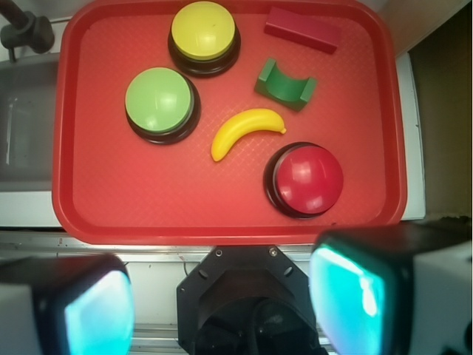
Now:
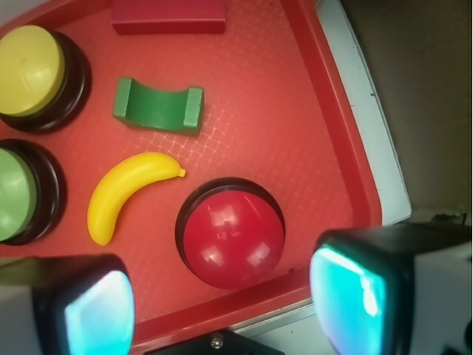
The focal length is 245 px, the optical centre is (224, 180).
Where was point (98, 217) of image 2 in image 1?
[224, 138]
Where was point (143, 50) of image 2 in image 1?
[278, 48]
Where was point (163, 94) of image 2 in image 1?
[286, 78]
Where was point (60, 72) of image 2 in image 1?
[231, 41]
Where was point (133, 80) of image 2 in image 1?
[275, 62]
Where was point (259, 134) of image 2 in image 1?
[337, 124]
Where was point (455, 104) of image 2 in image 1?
[470, 138]
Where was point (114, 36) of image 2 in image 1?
[260, 32]
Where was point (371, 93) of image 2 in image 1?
[416, 124]
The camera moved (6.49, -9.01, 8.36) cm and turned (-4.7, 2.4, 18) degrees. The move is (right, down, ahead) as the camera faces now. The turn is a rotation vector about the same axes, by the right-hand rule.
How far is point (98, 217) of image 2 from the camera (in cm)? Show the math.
Match in image 1: (224, 138)
Lens distortion: small
Without the rotation = (224, 138) rotated by (4.7, -2.4, -18) degrees = (197, 121)
Parallax in x = 197 - 98 = 99 px
Pixels from centre = 197 - 224 = -27 px
Depth = (focal length × move right - pixels from centre × move ahead) / parallax = (245 × 6.49 - (-27) × 8.36) / 99 = (1590.05 - (-225.72)) / 99 = 1815.77 / 99 = 18.3 cm
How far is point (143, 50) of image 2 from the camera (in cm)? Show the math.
Match in image 1: (278, 48)
Lens distortion: small
Without the rotation = (278, 48) rotated by (4.7, -2.4, -18) degrees = (221, 12)
Parallax in x = 221 - 143 = 78 px
Pixels from centre = 221 - 224 = -3 px
Depth = (focal length × move right - pixels from centre × move ahead) / parallax = (245 × 6.49 - (-3) × 8.36) / 78 = (1590.05 - (-25.08)) / 78 = 1615.13 / 78 = 20.7 cm
